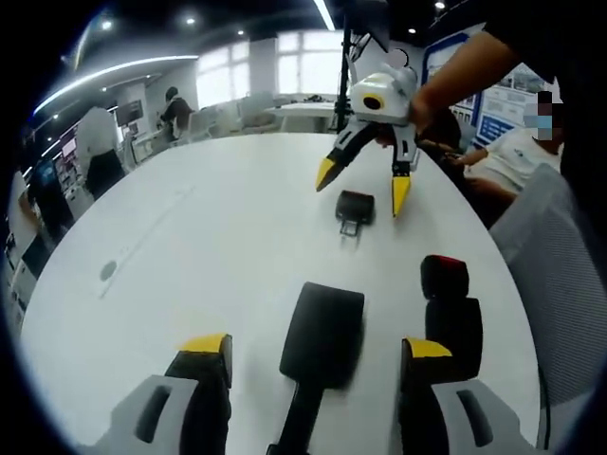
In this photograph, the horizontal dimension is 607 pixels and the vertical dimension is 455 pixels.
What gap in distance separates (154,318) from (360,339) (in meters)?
0.21

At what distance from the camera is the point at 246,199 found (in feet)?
1.04

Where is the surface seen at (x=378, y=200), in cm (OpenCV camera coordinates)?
(11.1, -7.2, 32.0)

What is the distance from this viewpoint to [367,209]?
0.26m

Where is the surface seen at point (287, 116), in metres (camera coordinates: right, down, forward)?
(-0.299, -1.545, 2.080)

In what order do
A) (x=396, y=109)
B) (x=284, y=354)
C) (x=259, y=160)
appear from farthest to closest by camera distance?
(x=259, y=160)
(x=396, y=109)
(x=284, y=354)

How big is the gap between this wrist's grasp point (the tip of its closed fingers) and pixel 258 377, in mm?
67

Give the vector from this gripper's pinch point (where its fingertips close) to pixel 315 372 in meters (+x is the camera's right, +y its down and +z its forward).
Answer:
(-0.002, 0.029, 0.000)

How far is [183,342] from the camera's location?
0.14 metres

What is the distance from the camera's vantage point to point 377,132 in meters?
0.26

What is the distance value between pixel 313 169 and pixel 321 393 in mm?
400

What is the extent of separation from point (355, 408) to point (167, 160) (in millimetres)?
875

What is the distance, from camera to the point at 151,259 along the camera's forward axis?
0.21 meters

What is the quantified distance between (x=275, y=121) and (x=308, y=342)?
380.9cm

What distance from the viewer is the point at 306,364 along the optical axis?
0.389ft

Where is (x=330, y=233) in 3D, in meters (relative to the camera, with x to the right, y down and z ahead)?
(0.023, -0.012, 0.256)

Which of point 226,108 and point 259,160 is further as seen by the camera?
point 226,108

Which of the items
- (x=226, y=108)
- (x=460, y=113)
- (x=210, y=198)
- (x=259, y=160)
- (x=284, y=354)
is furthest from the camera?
(x=226, y=108)

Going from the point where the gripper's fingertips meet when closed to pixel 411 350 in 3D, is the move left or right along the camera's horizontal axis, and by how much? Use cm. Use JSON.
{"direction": "right", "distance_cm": 5.0}

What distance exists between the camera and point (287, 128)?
221.2 cm

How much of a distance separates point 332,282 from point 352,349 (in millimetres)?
80

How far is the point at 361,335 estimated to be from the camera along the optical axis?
158mm

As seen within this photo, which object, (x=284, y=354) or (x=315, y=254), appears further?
(x=315, y=254)

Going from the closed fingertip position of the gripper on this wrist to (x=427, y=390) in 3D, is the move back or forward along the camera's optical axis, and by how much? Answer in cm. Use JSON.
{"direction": "back", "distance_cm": 6.1}

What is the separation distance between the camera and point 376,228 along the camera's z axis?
10.41 inches

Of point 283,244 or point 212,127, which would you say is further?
point 212,127

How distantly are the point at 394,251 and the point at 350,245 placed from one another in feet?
0.18
